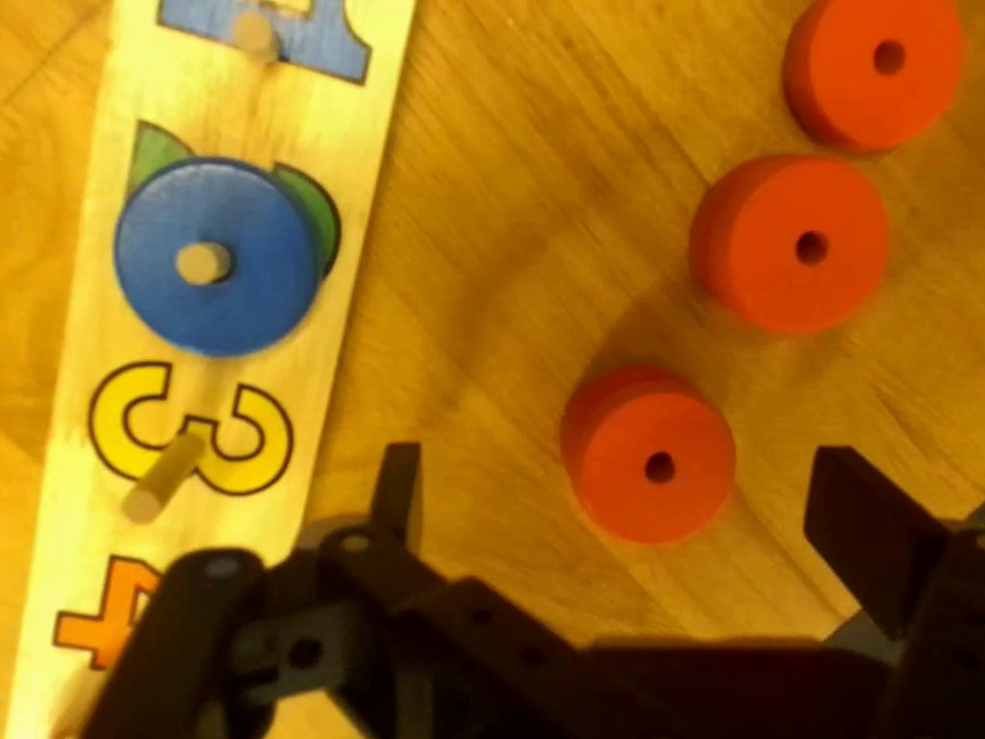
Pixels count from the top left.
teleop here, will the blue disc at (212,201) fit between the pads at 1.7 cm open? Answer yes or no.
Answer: No.
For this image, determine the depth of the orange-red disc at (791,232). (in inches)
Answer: 6.1 in.
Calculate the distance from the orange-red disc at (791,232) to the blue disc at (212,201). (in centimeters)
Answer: 11.5 cm.
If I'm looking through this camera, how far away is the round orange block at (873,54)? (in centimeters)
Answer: 16.0 cm.
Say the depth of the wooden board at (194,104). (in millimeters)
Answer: 143 mm.
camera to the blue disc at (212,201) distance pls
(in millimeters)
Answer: 137 mm.
